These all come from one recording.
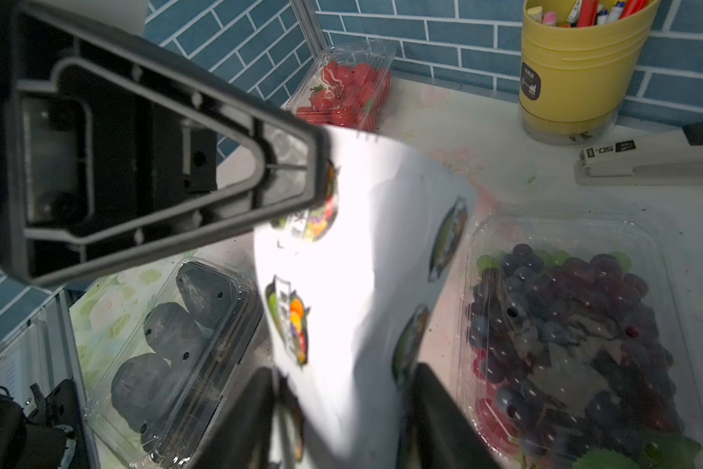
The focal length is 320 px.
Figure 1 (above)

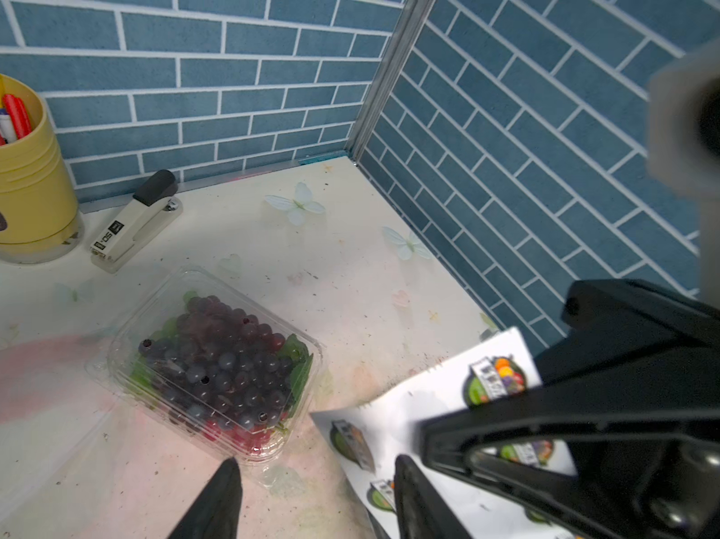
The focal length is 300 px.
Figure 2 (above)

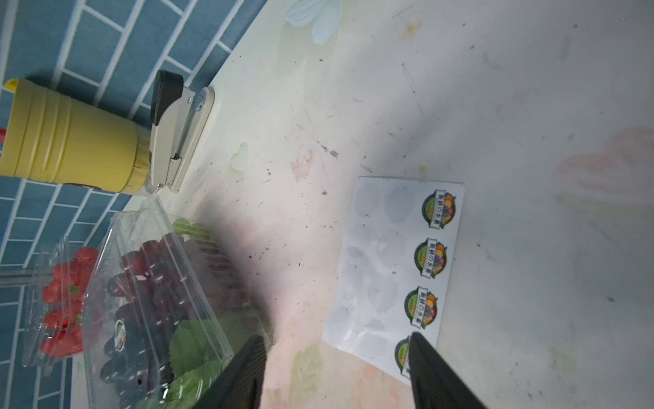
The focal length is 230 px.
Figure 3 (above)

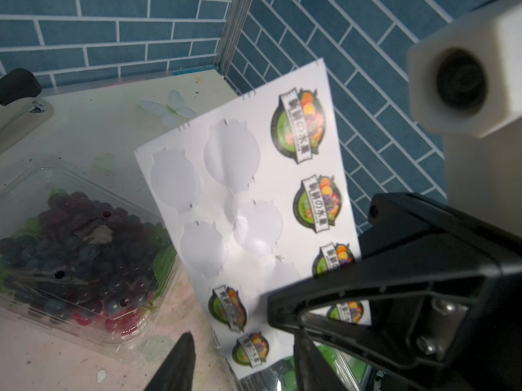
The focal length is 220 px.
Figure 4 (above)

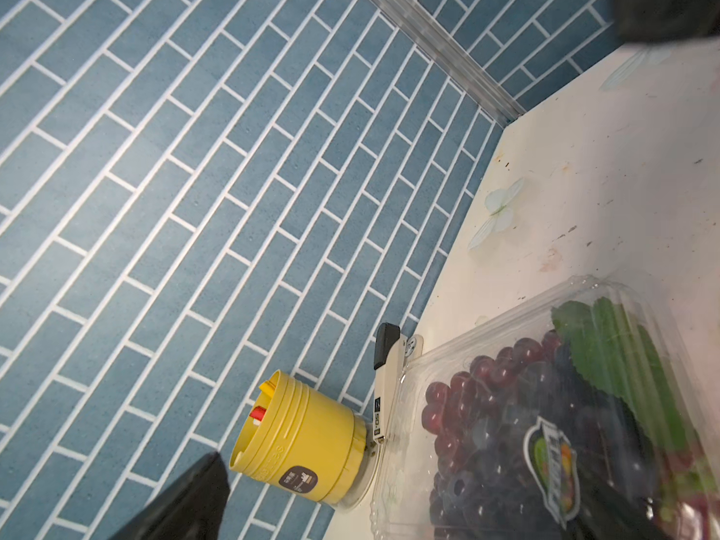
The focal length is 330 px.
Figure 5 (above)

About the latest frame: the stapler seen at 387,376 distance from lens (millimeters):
410
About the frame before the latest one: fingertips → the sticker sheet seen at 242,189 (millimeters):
58
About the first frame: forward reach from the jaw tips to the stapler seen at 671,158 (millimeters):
246
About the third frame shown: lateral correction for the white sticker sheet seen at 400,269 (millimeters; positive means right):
+47
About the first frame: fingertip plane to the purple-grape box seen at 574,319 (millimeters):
112
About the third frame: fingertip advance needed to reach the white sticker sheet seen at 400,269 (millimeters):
63
